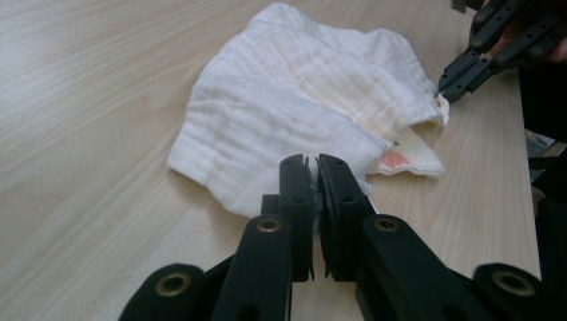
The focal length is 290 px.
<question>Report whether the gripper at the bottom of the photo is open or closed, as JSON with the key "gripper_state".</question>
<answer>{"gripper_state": "closed"}</answer>
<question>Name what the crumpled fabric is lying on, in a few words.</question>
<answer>on a light wood surface</answer>
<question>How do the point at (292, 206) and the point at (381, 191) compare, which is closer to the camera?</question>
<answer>The point at (292, 206)</answer>
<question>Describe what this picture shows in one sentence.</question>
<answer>A black gripper reaches toward a crumpled white cloth on a light wood surface, with another black gripper at the cloth's far corner.</answer>
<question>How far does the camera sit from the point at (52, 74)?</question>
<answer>6.8 in</answer>
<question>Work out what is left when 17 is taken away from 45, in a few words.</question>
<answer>28 is left</answer>
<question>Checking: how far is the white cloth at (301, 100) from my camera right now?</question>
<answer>6.4 in</answer>
